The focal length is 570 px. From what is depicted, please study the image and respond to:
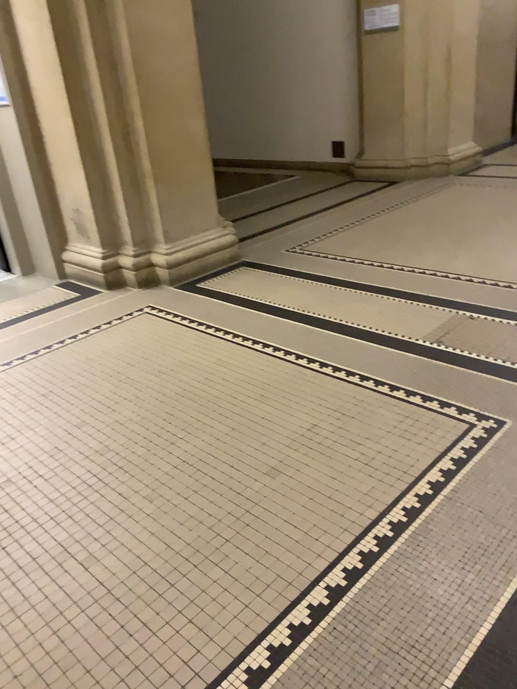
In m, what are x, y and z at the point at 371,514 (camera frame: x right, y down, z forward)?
(0.37, 0.57, 1.85)

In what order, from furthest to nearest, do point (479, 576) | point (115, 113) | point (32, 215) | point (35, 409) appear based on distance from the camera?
point (32, 215) → point (115, 113) → point (35, 409) → point (479, 576)

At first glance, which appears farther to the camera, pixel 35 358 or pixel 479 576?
pixel 35 358

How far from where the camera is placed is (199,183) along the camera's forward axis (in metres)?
4.17

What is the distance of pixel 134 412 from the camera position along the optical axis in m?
2.58

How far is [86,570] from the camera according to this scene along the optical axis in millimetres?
1745

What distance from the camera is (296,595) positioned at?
1500 millimetres

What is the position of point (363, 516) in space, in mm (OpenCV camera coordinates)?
(342, 580, 1846)

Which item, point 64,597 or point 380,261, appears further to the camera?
point 380,261

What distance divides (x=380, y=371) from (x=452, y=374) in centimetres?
32

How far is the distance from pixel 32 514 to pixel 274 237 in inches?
131

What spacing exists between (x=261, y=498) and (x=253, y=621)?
492mm

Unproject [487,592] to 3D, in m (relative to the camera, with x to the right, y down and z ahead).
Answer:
(0.62, 0.68, 1.53)

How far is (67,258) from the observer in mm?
4312

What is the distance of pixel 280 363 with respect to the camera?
2863 millimetres

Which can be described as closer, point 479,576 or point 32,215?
point 479,576

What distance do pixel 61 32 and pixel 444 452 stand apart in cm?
345

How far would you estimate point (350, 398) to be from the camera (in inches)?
98.1

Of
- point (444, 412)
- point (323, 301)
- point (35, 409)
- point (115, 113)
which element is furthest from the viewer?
point (115, 113)

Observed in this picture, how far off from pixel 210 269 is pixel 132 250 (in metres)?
0.59

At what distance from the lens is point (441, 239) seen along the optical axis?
4.37 m

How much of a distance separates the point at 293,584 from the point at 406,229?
361cm

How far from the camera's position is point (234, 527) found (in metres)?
1.85
